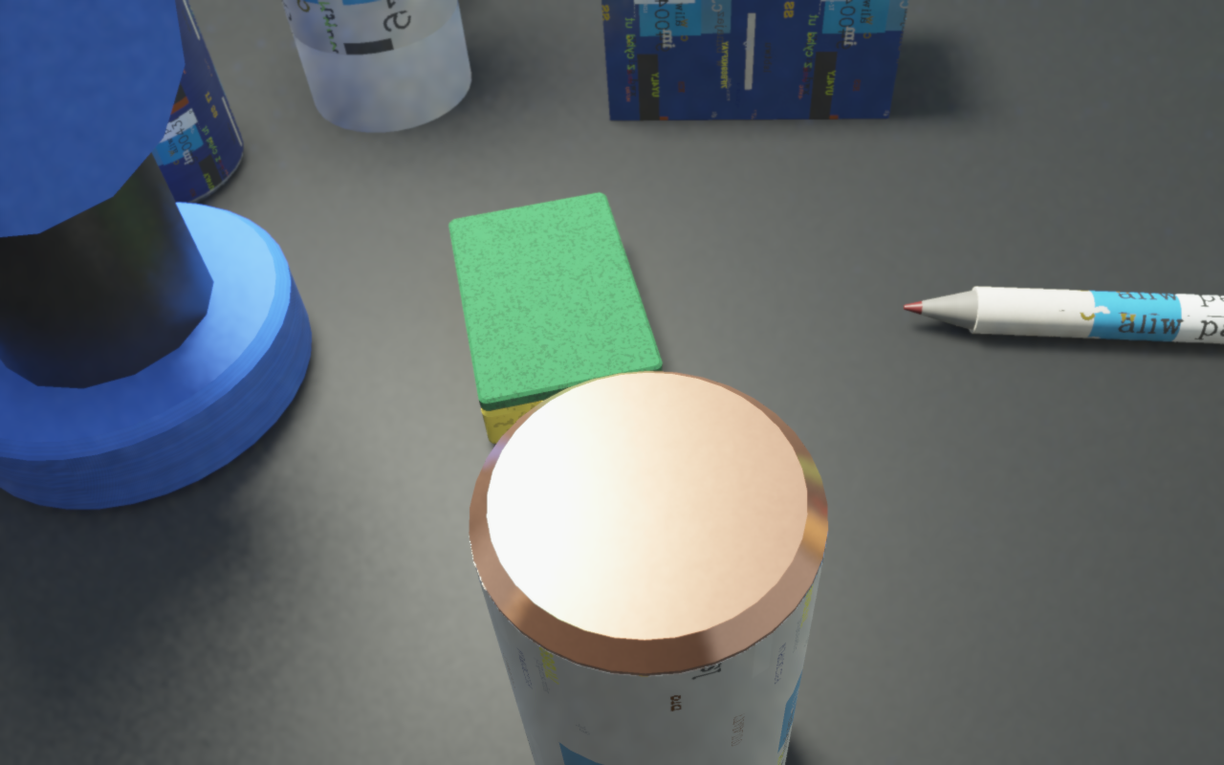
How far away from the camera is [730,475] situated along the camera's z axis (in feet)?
0.62

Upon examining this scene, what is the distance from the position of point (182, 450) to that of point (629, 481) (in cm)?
20.1

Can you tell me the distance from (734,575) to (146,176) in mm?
234

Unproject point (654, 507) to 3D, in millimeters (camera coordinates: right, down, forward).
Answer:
(8, 22, 185)

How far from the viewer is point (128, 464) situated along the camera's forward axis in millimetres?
325

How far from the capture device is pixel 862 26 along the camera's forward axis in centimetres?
42.5

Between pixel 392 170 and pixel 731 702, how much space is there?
331mm

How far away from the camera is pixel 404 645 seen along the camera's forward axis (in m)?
0.30

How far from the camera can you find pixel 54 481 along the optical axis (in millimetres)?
327

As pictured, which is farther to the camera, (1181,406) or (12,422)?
(1181,406)

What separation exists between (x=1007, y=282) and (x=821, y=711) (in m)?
0.19

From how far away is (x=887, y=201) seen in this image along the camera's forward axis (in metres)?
0.42

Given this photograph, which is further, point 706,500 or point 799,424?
point 799,424

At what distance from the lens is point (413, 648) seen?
303 mm

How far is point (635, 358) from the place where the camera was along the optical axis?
340mm

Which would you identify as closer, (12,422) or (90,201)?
(90,201)

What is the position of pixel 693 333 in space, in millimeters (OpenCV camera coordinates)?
(30, -18, 380)
